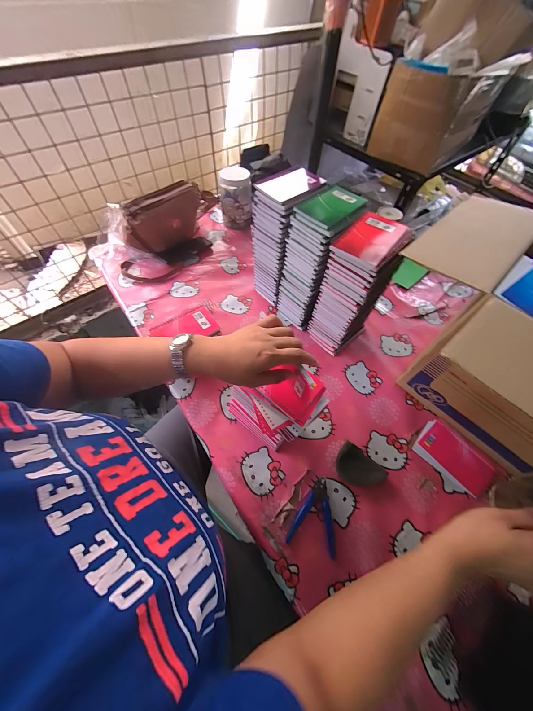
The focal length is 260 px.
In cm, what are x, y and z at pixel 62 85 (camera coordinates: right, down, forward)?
(-44.8, -59.1, 56.6)

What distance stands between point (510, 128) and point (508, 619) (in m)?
1.50

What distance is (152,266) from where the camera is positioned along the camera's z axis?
2.600 feet

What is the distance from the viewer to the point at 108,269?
0.80 m

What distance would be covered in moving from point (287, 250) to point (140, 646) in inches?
22.72

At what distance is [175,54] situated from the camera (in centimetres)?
64.4

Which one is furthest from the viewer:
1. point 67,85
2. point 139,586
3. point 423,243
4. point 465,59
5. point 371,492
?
point 465,59

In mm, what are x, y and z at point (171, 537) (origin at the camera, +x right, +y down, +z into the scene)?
(-84, 160, 227)

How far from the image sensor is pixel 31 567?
15.5 cm

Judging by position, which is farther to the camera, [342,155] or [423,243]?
[342,155]

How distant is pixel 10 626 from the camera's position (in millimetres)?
130

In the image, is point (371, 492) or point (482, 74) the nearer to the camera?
point (371, 492)

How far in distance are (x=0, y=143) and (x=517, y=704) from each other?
1.32 metres

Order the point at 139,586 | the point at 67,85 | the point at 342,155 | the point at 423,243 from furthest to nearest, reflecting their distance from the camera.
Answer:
the point at 342,155, the point at 67,85, the point at 423,243, the point at 139,586

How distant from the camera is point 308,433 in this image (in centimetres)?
54.0

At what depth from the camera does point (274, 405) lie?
399mm

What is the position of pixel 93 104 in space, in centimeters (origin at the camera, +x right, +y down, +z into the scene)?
(-41.3, -59.9, 61.7)

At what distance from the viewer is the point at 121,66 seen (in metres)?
0.60

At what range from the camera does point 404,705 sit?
0.34 m

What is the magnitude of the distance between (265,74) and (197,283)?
722mm

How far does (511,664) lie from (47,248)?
129.2cm

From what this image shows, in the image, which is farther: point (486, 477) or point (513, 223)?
point (486, 477)

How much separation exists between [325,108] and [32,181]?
85.1 centimetres
